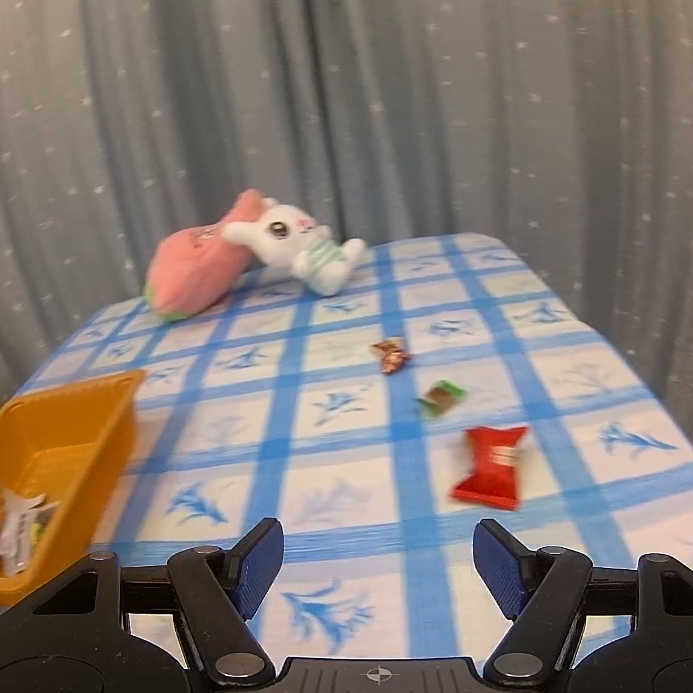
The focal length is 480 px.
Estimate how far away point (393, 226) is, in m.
0.837
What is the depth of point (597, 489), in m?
0.309
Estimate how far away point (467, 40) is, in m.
0.663
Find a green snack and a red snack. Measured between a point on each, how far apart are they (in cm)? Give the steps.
Green snack: pixel (444, 395), depth ≈ 41.7 cm
Red snack: pixel (490, 483), depth ≈ 31.7 cm
Gap in the image plane ≈ 6.7 cm
Depth gap = 41.7 − 31.7 = 10.0 cm
Distance = √(gap in the image plane² + depth gap²) = √(6.7² + 10.0²) = 12.0 cm
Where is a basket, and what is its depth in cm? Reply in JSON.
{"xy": [60, 443], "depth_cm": 45.5}
